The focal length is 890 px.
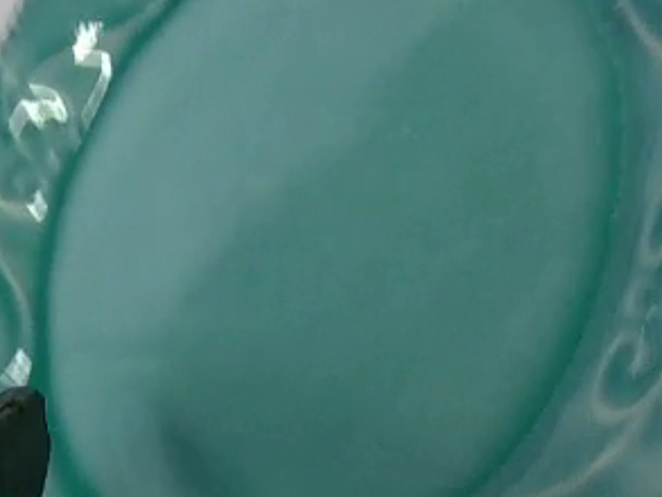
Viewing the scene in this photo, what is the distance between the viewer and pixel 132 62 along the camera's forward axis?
0.206 metres

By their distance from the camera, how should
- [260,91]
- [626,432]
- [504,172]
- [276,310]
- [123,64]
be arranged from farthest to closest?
[123,64], [260,91], [276,310], [504,172], [626,432]

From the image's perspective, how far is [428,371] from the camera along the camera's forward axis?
0.127m

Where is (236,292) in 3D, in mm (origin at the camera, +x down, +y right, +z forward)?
(8, -17, 160)

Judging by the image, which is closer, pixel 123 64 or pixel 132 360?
pixel 132 360

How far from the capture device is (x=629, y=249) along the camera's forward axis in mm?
108

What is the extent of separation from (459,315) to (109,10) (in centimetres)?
12.5

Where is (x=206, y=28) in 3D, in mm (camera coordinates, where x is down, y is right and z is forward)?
(-48, -27, 194)

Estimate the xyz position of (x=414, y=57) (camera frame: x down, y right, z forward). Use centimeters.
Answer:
(-3.2, 1.4, 15.1)

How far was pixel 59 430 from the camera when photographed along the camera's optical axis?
17.2cm

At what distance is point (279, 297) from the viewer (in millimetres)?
153

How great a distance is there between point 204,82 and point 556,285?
0.328 feet

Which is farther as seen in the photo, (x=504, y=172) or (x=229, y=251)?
(x=229, y=251)

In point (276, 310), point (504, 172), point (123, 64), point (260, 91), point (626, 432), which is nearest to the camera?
point (626, 432)

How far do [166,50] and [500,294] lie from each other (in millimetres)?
110

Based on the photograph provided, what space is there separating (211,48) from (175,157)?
0.083 feet

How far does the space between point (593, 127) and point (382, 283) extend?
1.55 inches

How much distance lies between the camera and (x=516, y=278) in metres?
0.122

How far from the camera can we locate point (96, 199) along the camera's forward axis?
0.646ft

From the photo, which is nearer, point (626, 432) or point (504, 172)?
point (626, 432)

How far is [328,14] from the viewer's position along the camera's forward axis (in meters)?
0.169

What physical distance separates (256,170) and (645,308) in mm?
87

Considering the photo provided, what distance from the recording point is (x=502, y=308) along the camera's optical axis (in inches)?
4.81
